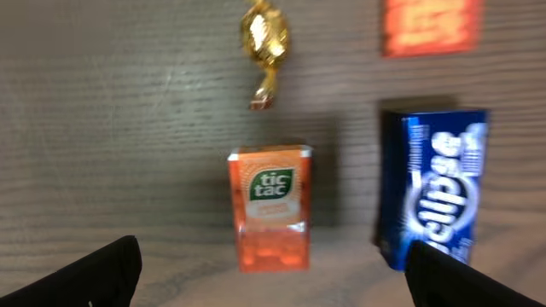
Which way should I jog the tool to line it up with the blue gum pack, left or right?
Answer: right
Shift needed to aim at the gold wrapped candy, excluding any forward motion?
Answer: 0.6cm to the left / 6.3cm up
would 9cm of forward travel leave the gripper short of the blue gum pack
Reply YES or NO.
Answer: NO
Give the vertical distance between the gripper's pointing direction and the blue gum pack in the hand-mounted camera view.
Answer: 0.1cm up
